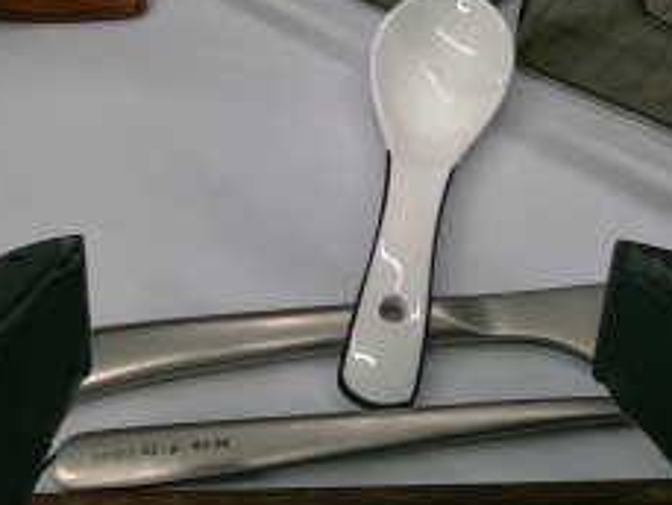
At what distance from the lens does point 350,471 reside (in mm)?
133

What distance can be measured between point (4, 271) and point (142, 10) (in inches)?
7.82

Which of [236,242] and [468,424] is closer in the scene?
[468,424]

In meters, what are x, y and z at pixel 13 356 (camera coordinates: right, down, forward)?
(-0.031, 0.010, 0.060)

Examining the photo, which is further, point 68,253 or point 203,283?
point 203,283

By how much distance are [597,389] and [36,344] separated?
0.385ft

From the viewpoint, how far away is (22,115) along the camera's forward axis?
20.4 cm

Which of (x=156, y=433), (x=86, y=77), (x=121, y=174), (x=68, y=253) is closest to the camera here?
(x=68, y=253)

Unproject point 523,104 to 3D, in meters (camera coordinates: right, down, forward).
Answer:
(0.058, -0.046, 0.201)

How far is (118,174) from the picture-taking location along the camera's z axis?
0.18 meters

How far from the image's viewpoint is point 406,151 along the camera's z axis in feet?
0.56

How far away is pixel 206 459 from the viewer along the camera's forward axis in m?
0.13

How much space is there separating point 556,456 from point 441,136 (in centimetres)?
8.6

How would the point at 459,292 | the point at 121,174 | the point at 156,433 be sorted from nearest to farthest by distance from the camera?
1. the point at 156,433
2. the point at 459,292
3. the point at 121,174

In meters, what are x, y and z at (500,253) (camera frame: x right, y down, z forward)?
(0.041, 0.000, 0.166)

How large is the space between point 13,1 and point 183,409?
187 mm

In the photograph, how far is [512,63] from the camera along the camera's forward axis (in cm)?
19.1

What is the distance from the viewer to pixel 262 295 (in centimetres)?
15.8

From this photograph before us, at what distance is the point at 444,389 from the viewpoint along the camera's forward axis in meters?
0.14

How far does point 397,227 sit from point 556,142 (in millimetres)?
67

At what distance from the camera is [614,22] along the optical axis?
18.0cm

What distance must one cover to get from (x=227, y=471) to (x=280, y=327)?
34 millimetres

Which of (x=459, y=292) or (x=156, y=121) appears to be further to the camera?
(x=156, y=121)
